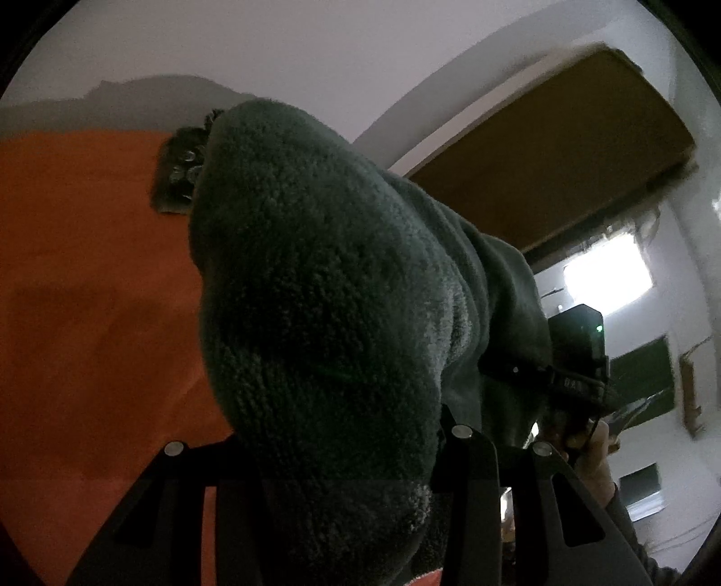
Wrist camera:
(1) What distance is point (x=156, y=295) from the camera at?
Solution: Point (x=156, y=295) appears at a camera distance of 0.385 meters.
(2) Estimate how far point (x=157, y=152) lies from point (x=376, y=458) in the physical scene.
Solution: The actual distance between point (x=376, y=458) and point (x=157, y=152) is close to 0.727 meters.
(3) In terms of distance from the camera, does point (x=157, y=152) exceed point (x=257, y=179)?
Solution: Yes
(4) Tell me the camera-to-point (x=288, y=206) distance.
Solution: From the lens, point (x=288, y=206) is about 0.066 meters away.
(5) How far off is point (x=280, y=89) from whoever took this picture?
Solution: From the lens, point (x=280, y=89) is about 0.579 meters away.
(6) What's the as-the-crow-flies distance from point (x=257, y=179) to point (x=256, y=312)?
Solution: The distance from point (x=257, y=179) to point (x=256, y=312) is 0.036 meters.
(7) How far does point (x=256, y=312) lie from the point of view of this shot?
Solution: In this image, the depth of point (x=256, y=312) is roughly 0.063 meters.
